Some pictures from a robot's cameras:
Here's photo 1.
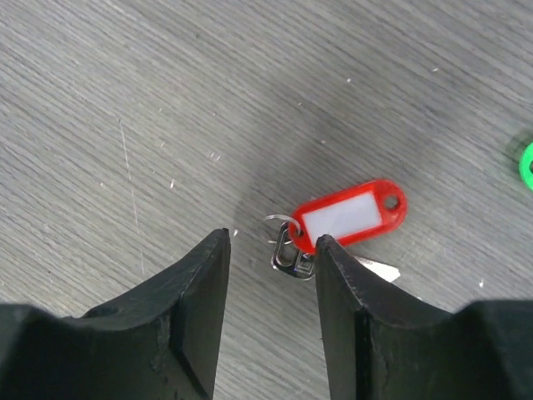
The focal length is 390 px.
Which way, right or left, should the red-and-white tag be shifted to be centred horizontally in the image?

Left.

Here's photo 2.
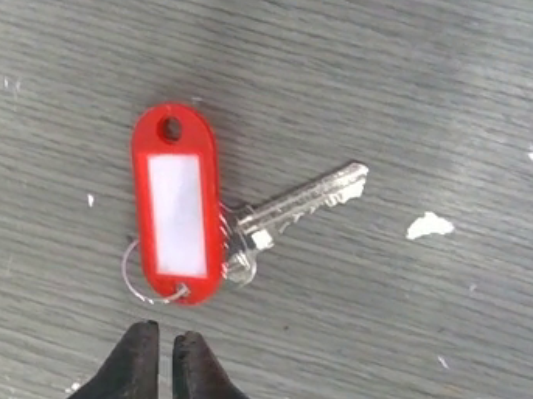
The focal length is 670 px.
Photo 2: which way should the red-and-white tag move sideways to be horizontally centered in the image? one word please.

Right.

